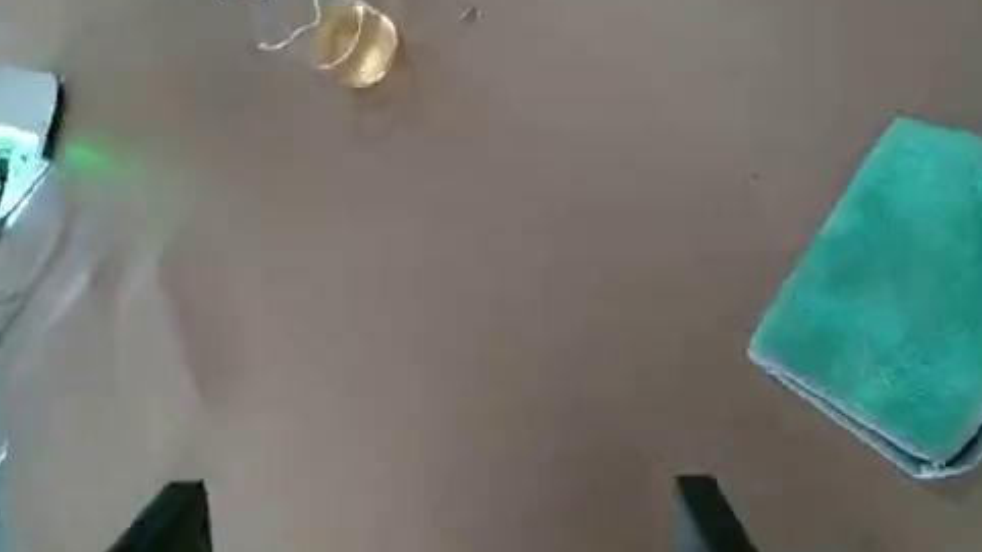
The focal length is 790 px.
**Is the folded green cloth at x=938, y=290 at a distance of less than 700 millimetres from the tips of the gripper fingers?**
Yes

